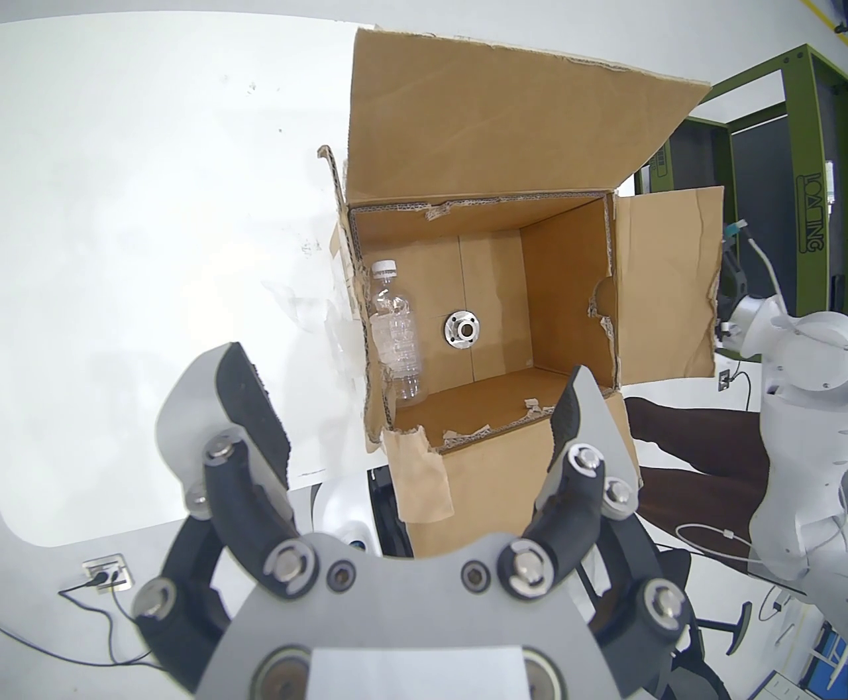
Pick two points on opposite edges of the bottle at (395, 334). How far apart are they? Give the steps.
Real span ≈ 18.5 cm
Edge pixels: (379, 261), (411, 404)
Span in pixels = √((411 − 379)² + (404 − 261)²) = 147 px
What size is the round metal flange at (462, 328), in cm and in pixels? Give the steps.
Real span ≈ 5.6 cm
Edge pixels: (462, 310), (462, 348)
Span in pixels = 348 − 310 = 38 px
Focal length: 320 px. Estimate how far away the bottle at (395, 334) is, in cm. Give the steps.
Distance from the camera = focal length × real span ÷ span in pixels = 320 × 18.5 ÷ 147 = 40.3 cm
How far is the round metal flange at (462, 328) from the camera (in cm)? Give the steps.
Distance from the camera = focal length × real span ÷ span in pixels = 320 × 5.6 ÷ 38 = 47.2 cm
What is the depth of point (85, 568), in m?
0.810
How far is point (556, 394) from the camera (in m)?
0.400
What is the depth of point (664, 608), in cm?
6.1
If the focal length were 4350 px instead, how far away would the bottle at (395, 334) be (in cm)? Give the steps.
Distance from the camera = focal length × real span ÷ span in pixels = 4350 × 18.5 ÷ 147 = 547.4 cm
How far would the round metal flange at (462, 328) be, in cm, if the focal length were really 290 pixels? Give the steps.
Distance from the camera = focal length × real span ÷ span in pixels = 290 × 5.6 ÷ 38 = 42.7 cm
